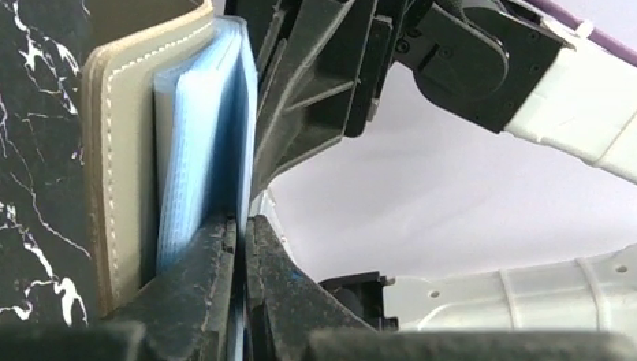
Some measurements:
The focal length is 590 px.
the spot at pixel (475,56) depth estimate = 29 centimetres
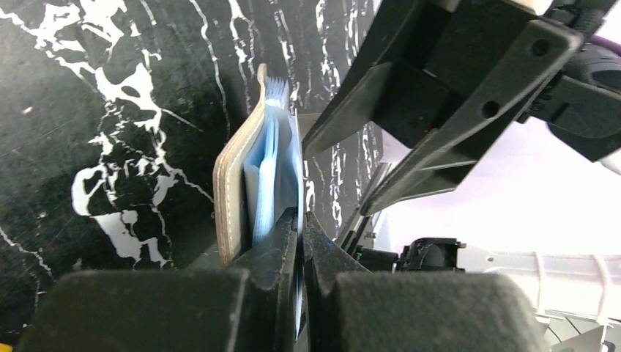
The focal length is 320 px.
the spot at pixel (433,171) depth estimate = 20 centimetres
